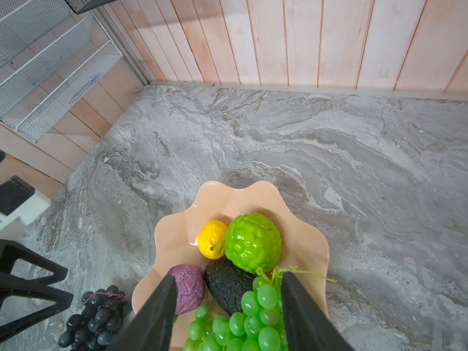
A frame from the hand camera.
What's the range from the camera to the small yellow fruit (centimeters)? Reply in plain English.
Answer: 27.2 centimetres or so.
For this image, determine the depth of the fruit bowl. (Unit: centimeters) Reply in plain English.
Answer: 32.0 centimetres.
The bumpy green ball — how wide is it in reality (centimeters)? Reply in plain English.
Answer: Maybe 7.0 centimetres.
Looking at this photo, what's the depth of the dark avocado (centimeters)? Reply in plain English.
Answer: 24.2 centimetres or so.
